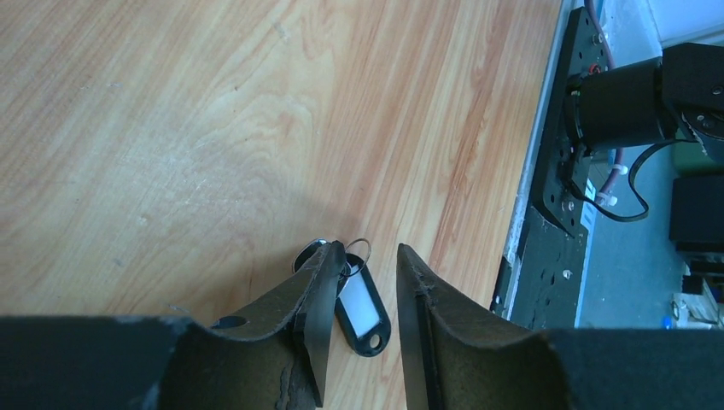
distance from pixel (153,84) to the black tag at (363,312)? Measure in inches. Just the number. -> 4.6
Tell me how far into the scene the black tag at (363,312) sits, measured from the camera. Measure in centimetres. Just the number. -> 16.2
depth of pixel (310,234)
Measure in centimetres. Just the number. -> 15.1
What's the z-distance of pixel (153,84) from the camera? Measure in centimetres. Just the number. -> 11.5
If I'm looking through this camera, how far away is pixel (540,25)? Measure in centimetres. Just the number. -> 29.2
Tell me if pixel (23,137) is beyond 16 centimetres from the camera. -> No
